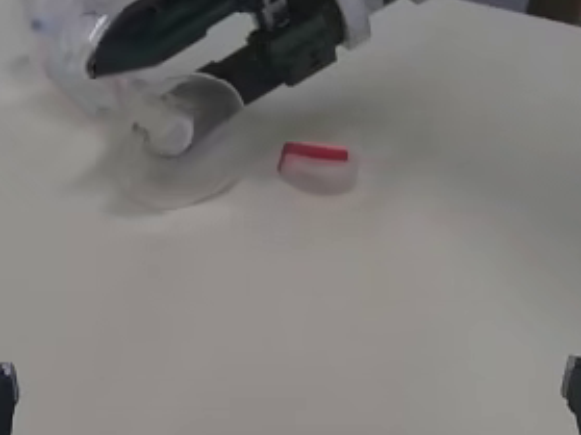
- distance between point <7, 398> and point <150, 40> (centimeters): 26.6
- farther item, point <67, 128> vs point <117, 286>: point <67, 128>
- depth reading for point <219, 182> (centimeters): 40.3
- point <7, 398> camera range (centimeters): 9.7
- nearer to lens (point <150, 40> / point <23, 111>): point <150, 40>
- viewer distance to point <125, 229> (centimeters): 36.3
